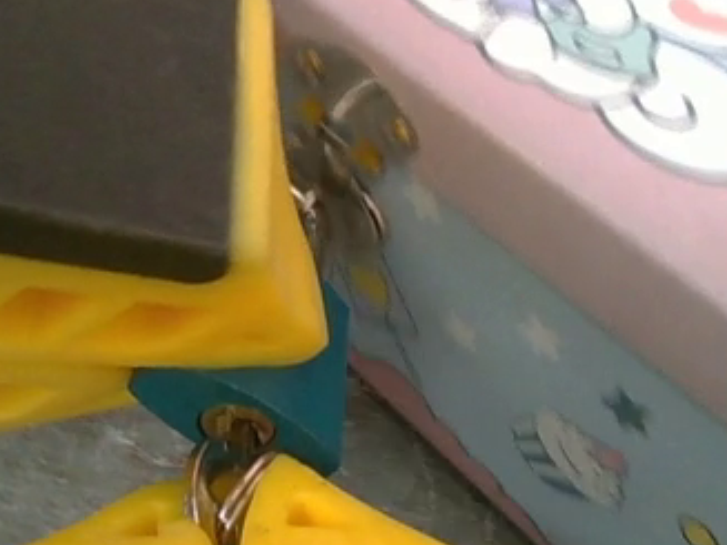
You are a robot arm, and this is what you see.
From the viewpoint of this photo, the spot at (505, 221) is 110 mm away.
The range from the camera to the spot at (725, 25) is 120 mm.
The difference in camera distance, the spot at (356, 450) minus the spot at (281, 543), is 86 mm.
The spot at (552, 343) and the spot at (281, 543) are 54 mm apart.
